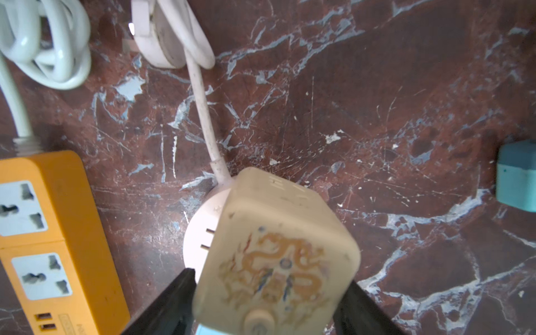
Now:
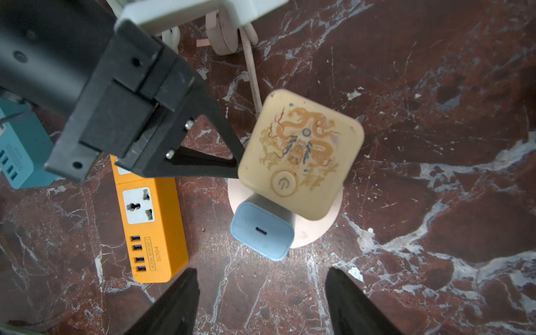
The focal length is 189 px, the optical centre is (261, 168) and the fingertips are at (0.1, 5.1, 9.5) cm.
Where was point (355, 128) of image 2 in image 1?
[350, 255]
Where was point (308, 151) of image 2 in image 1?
[289, 286]
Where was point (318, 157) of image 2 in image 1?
[304, 292]
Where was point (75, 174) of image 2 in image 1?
out of view
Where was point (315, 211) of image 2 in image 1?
out of view
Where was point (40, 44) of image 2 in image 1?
out of view
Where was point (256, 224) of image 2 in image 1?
out of view
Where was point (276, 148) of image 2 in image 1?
[244, 285]
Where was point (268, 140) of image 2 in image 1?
[231, 276]
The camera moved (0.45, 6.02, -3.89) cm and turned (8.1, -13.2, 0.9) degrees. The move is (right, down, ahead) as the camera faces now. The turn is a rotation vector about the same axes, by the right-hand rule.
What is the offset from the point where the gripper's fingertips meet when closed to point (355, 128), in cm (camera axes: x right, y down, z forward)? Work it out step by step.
Same point in image 1: (350, 255)
Lens distortion: small
With the camera's turn undone = (350, 255) rotated by (-8.1, 13.2, -0.9) degrees = (425, 306)
Disparity in y = 306 − 128 = 178 px
Pixels from centre = 306 − 168 = 138 px
Depth = (focal length × move down − pixels from centre × move ahead) / disparity = (189 × 6.02 − 138 × (-3.89)) / 178 = (1137.78 − (-536.82)) / 178 = 1674.6 / 178 = 9.4 cm
Right of the camera = (x − centre x) × depth / focal length = (355 − 261) × 9.4 / 189 = 4.7 cm
Down from the camera = (y − centre y) × depth / focal length = (128 − 168) × 9.4 / 189 = -2.0 cm
Offset = (right, down, depth) − fingertips = (4.7, -2.0, 9.4) − (0.1, 5.1, 9.5) = (4.6, -7.1, -0.1) cm
Between the fingers? no
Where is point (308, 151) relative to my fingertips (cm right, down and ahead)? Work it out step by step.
Same point in image 1: (289, 286)
Lens distortion: small
With the camera's turn undone = (289, 286) rotated by (-8.1, 13.2, -0.9) degrees = (345, 337)
Disparity in y = 337 − 151 = 186 px
Pixels from centre = 337 − 168 = 169 px
Depth = (focal length × move down − pixels from centre × move ahead) / disparity = (189 × 6.02 − 169 × (-3.89)) / 186 = (1137.78 − (-657.41)) / 186 = 1795.19 / 186 = 9.7 cm
Right of the camera = (x − centre x) × depth / focal length = (308 − 261) × 9.7 / 189 = 2.4 cm
Down from the camera = (y − centre y) × depth / focal length = (151 − 168) × 9.7 / 189 = -0.9 cm
Offset = (right, down, depth) − fingertips = (2.4, -0.9, 9.7) − (0.1, 5.1, 9.5) = (2.3, -6.0, 0.2) cm
Between the fingers? no
